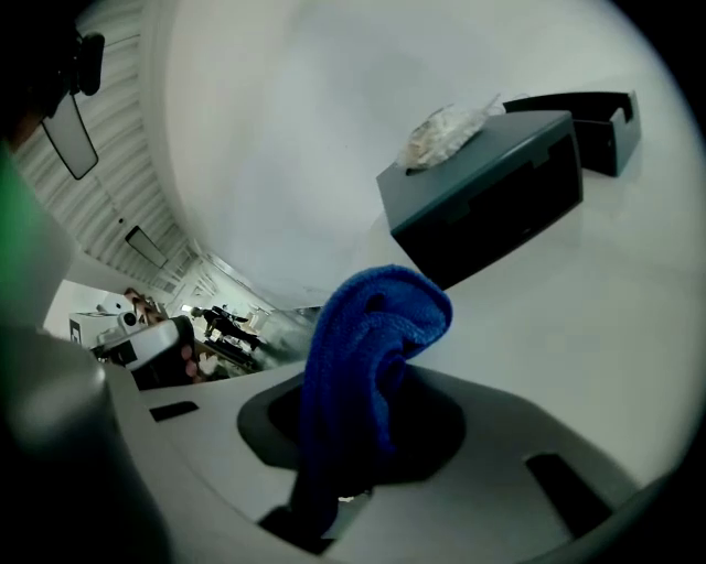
Checking: how far is point (269, 246) from my camera right now? Tell me briefly.
The camera is 1190 mm from point (269, 246).
What distance separates point (388, 242) from the camera? Tell me briefly.
231 mm from the camera.
Is it point (330, 316) or point (368, 238) that's farther from the camera? Tell me briefly.
Point (368, 238) is the farther one.
please estimate depth for point (263, 342)
Tell me briefly.
Somewhere near 3405 mm.
Camera distance of point (266, 299)? Tell me briefly.
Estimated at 3106 mm.
